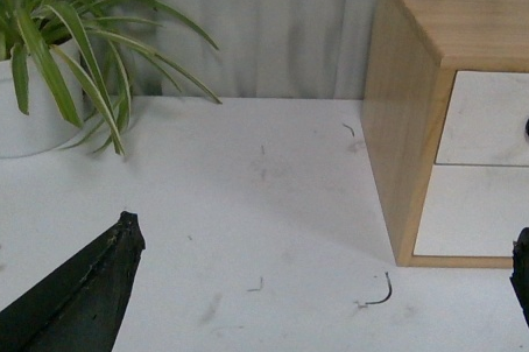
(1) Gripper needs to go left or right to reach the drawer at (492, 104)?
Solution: Right
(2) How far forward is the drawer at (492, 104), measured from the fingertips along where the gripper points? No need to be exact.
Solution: 22 cm
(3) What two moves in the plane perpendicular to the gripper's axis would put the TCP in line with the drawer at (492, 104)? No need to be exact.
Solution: Right 15 cm, down 8 cm
